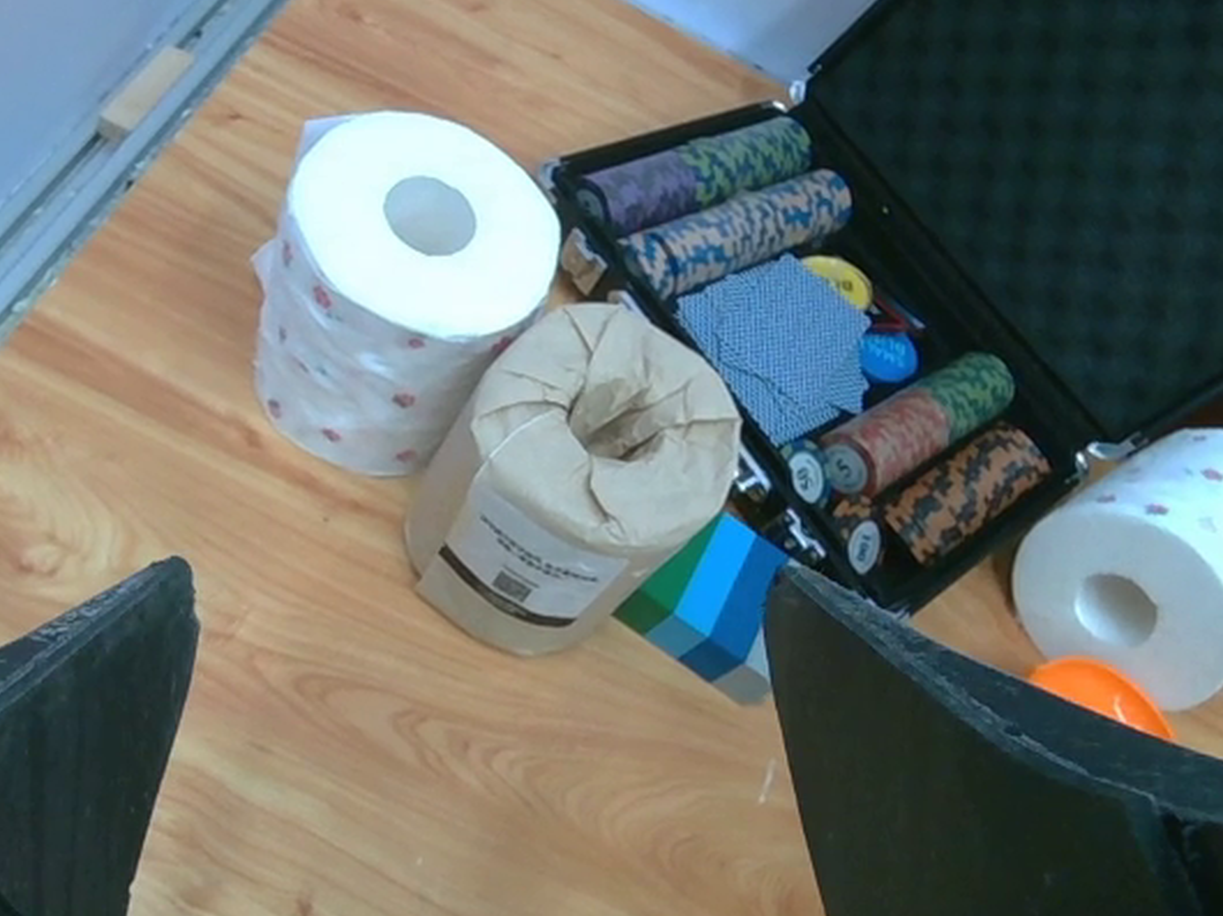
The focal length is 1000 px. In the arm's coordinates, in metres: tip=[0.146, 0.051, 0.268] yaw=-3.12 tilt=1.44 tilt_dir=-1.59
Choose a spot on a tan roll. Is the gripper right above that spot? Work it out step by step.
Tan roll: pixel (571, 474)
Where the gripper would land: (268, 868)
Offset right in the image: about 0.077 m
Offset up in the image: about 0.116 m
Image right, in the arm's axes = (cos(yaw), sin(yaw)) = (cos(-3.12), sin(-3.12)) = (-1.000, -0.022)
Image up, in the arm's axes = (-sin(yaw), cos(yaw)) = (0.022, -1.000)
Move = offset right * image right + offset up * image up = 0.077 * (-1.000, -0.022) + 0.116 * (0.022, -1.000) = (-0.074, -0.118) m
New position = tip + move = (0.146, 0.051) + (-0.074, -0.118) = (0.072, -0.067) m
Length of the move = sqrt((-0.074)^2 + (-0.118)^2) = 0.139 m
Lined up (within 0.02 m)? 0.139 >= 0.02, so no
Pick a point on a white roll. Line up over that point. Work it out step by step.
White roll: pixel (404, 289)
Where the gripper would land: (268, 868)
Offset right in the image: about 0.013 m
Offset up in the image: about 0.184 m
Image right, in the arm's axes = (cos(yaw), sin(yaw)) = (cos(-3.12), sin(-3.12)) = (-1.000, -0.022)
Image up, in the arm's axes = (-sin(yaw), cos(yaw)) = (0.022, -1.000)
Move = offset right * image right + offset up * image up = 0.013 * (-1.000, -0.022) + 0.184 * (0.022, -1.000) = (-0.009, -0.184) m
New position = tip + move = (0.146, 0.051) + (-0.009, -0.184) = (0.137, -0.133) m
Length of the move = sqrt((-0.009)^2 + (-0.184)^2) = 0.184 m
Lined up already (within 0.02 m)? 0.184 >= 0.02, so no
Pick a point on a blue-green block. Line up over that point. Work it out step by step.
Blue-green block: pixel (704, 601)
Where the gripper would land: (268, 868)
Offset right in the image: about 0.174 m
Offset up in the image: about 0.117 m
Image right, in the arm's axes = (cos(yaw), sin(yaw)) = (cos(-3.12), sin(-3.12)) = (-1.000, -0.022)
Image up, in the arm's axes = (-sin(yaw), cos(yaw)) = (0.022, -1.000)
Move = offset right * image right + offset up * image up = 0.174 * (-1.000, -0.022) + 0.117 * (0.022, -1.000) = (-0.171, -0.121) m
New position = tip + move = (0.146, 0.051) + (-0.171, -0.121) = (-0.025, -0.070) m
Length of the move = sqrt((-0.171)^2 + (-0.121)^2) = 0.209 m
Lined up already (within 0.02 m)? 0.209 >= 0.02, so no
